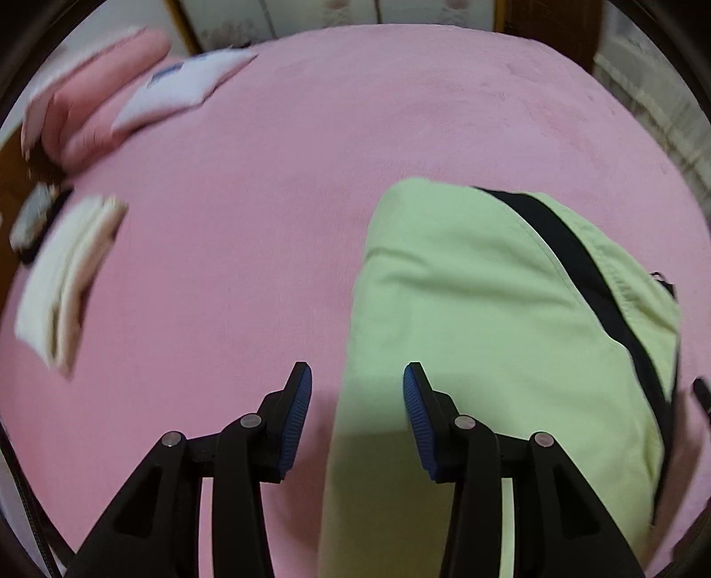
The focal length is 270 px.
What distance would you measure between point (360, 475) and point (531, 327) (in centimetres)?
13.1

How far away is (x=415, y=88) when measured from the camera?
0.304 m

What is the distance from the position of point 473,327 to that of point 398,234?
0.233 ft

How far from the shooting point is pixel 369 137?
10.16 inches

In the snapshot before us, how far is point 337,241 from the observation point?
0.205 m

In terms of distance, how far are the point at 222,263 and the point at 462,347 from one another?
0.198 metres

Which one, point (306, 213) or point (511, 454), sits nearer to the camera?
point (511, 454)

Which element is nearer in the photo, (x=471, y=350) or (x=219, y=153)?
(x=471, y=350)

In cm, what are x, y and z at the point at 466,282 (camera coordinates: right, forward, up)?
(6.6, 15.2, 1.1)

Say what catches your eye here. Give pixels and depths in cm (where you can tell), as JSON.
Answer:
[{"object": "folded white cloth", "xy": [67, 280]}, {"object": "pink bed", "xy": [267, 222], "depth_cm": 22.7}, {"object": "white pillow", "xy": [178, 94]}]

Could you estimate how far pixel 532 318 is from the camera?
5.72 inches

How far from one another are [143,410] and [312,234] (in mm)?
217

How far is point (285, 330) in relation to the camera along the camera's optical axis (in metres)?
0.183

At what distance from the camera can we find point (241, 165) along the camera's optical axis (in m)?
0.277

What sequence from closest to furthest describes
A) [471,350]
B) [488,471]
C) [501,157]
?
1. [488,471]
2. [471,350]
3. [501,157]

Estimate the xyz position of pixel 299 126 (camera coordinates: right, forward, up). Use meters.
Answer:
(-0.070, 0.294, 0.225)

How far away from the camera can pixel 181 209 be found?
10.47 inches

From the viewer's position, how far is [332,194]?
0.746 ft
